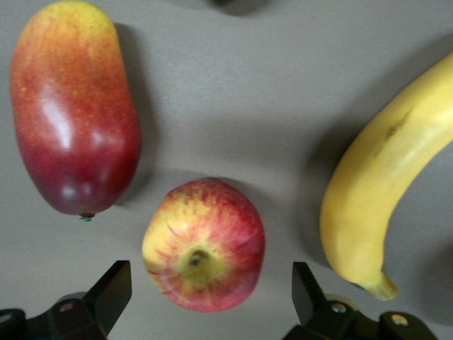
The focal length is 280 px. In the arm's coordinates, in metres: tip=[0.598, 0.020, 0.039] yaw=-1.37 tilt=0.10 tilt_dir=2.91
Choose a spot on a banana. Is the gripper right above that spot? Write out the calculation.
Banana: pixel (411, 130)
Where the gripper would land: (211, 276)
Offset right in the image ≈ 0.111 m
Offset up in the image ≈ 0.085 m
Image right, in the arm's axes = (cos(yaw), sin(yaw)) = (cos(-1.37), sin(-1.37)) = (0.199, -0.980)
Image up, in the arm's axes = (-sin(yaw), cos(yaw)) = (0.980, 0.199)
Move = offset right × image right + offset up × image up = 0.111 × (0.199, -0.980) + 0.085 × (0.980, 0.199) = (0.105, -0.092) m
Target = tip + move = (0.598, 0.020) + (0.105, -0.092) = (0.703, -0.072) m
Distance to move = √(0.105² + (-0.092)²) = 0.140 m
Lined up (within 0.02 m)? 0.140 ≥ 0.02, so no
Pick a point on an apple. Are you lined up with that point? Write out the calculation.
Apple: pixel (203, 247)
Where the gripper would land: (211, 276)
Offset right in the image ≈ -0.002 m
Offset up in the image ≈ 0.027 m
Image right, in the arm's axes = (cos(yaw), sin(yaw)) = (cos(-1.37), sin(-1.37)) = (0.199, -0.980)
Image up, in the arm's axes = (-sin(yaw), cos(yaw)) = (0.980, 0.199)
Move = offset right × image right + offset up × image up = -0.002 × (0.199, -0.980) + 0.027 × (0.980, 0.199) = (0.026, 0.007) m
Target = tip + move = (0.598, 0.020) + (0.026, 0.007) = (0.624, 0.027) m
Distance to move = √(0.026² + 0.007²) = 0.027 m
Lined up (within 0.02 m)? 0.027 ≥ 0.02, so no
